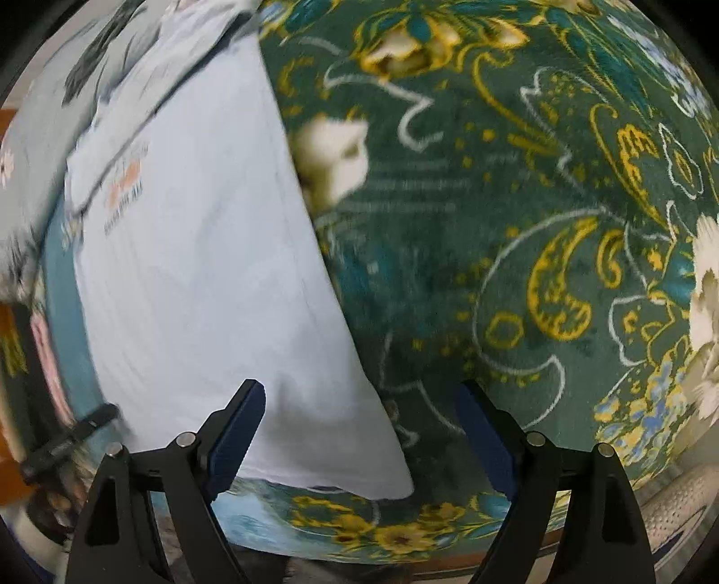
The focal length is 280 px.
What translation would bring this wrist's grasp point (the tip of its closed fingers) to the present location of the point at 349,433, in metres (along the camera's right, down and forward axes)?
(-0.006, 0.028, 0.002)

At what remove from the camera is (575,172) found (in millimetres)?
86

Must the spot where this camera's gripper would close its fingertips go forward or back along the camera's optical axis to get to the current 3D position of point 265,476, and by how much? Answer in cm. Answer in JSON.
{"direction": "forward", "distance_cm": 2.6}

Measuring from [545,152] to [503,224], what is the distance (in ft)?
0.15

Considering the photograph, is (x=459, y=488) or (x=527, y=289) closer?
(x=527, y=289)

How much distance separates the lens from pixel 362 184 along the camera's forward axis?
113mm

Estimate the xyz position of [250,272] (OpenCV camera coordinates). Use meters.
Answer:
(-0.054, -0.017, 0.130)

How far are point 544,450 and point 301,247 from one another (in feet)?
0.40

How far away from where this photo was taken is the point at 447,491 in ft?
0.42

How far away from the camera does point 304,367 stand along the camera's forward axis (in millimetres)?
131

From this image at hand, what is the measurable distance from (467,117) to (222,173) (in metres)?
0.13

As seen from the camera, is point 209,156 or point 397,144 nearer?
point 397,144

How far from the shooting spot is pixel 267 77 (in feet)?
0.37

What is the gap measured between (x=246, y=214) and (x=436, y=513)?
20.3 centimetres

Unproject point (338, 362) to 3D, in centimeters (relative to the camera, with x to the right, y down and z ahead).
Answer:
(-0.9, 2.6, 12.6)

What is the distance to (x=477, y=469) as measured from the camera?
12.1 centimetres

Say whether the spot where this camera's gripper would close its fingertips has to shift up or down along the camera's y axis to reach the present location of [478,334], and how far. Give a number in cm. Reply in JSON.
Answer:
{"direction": "up", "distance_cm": 2.5}

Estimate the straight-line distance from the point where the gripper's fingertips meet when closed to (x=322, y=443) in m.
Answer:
0.04

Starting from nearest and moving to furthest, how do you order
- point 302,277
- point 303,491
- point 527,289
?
1. point 527,289
2. point 302,277
3. point 303,491

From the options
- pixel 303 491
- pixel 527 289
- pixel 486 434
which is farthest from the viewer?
pixel 303 491

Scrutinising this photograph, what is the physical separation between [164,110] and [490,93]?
0.23m

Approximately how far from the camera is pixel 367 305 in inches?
4.77

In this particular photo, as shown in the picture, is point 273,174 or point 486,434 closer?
point 486,434

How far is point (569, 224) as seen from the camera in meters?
0.09

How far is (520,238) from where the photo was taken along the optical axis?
100 mm

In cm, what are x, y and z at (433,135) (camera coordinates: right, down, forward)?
(3.3, -7.5, 10.2)
